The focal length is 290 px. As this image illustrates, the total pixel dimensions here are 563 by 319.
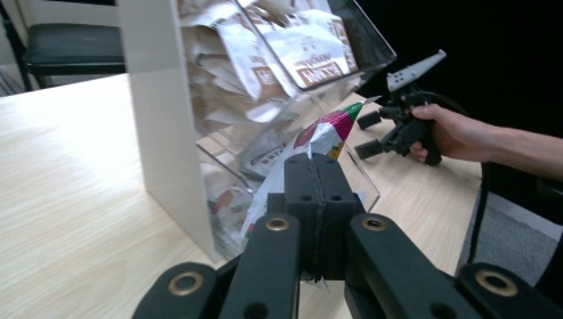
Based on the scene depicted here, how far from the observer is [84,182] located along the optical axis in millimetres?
319

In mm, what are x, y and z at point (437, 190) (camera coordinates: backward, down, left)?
(-436, 47, -237)

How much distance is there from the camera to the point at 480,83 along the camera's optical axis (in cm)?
110.5

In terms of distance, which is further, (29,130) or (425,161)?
(425,161)

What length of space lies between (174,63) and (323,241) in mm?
162

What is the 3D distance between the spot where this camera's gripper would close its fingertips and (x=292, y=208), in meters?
0.035

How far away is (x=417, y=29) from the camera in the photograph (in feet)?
3.716

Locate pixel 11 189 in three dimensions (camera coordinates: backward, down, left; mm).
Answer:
(-294, 30, 278)

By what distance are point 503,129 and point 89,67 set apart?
1230 mm

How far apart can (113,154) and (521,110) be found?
1.327 m

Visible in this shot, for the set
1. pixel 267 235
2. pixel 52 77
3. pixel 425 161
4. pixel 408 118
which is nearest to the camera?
pixel 267 235

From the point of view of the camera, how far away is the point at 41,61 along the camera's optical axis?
966mm

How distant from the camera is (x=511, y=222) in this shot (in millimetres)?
1545

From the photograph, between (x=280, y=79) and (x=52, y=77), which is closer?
(x=280, y=79)

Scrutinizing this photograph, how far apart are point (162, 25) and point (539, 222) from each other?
201.3 centimetres

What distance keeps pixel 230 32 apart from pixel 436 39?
3.951 ft

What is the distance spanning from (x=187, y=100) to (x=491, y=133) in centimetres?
40.4

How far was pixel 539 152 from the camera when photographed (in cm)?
38.0

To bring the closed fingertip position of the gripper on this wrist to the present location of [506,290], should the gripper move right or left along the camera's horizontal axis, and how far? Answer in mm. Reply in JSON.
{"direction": "right", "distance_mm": 32}

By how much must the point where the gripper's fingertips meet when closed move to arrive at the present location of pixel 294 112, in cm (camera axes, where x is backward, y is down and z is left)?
(-8.3, -4.0, 0.1)

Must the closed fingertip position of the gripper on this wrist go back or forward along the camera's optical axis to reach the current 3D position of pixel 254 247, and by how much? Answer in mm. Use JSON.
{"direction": "back", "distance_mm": 50}

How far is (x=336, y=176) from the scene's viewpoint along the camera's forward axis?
94mm

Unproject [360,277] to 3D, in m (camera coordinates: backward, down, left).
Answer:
(-0.071, 0.029, -0.019)

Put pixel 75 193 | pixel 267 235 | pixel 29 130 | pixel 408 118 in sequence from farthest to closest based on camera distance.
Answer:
1. pixel 408 118
2. pixel 29 130
3. pixel 75 193
4. pixel 267 235

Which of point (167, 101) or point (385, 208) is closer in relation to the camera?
point (167, 101)

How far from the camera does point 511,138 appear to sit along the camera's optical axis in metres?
0.388

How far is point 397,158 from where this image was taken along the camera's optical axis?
18.94 inches
